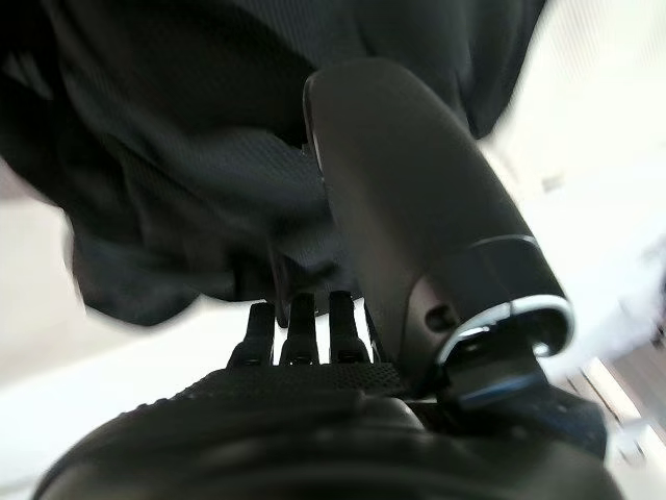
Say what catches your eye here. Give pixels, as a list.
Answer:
- black fabric (157,188)

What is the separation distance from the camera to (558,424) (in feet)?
0.164

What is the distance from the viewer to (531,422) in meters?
0.050
